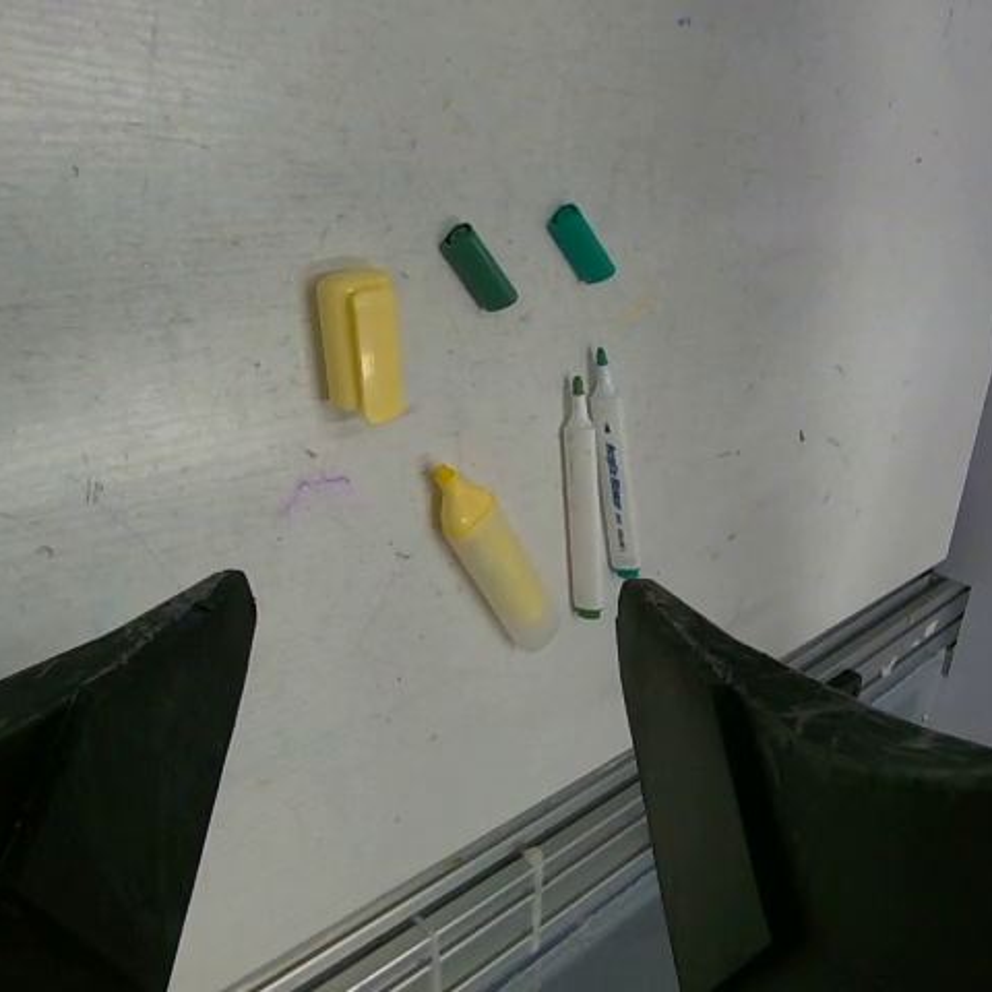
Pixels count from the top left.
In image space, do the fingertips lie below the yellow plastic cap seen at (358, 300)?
Yes.
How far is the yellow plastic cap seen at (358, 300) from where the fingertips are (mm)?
114 mm from the fingertips.
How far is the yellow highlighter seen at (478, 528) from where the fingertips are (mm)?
146 mm from the fingertips.
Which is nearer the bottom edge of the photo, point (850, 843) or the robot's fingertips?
Point (850, 843) is closer to the bottom edge than the robot's fingertips.
